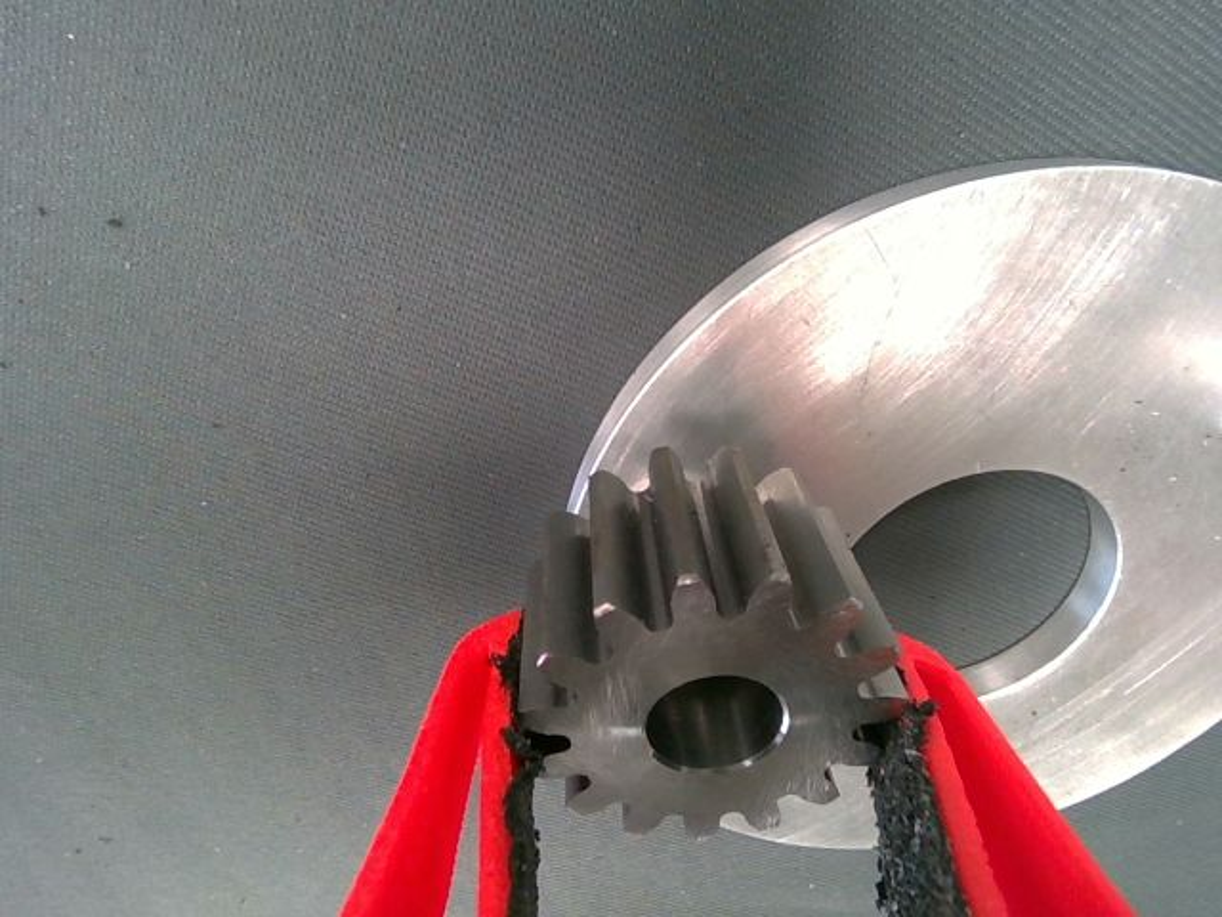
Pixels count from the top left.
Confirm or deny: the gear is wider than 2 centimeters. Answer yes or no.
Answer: Yes.
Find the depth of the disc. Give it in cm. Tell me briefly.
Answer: The camera is 9.9 centimeters from the disc.
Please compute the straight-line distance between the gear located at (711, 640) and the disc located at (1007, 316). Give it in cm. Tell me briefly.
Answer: 6.2 centimeters
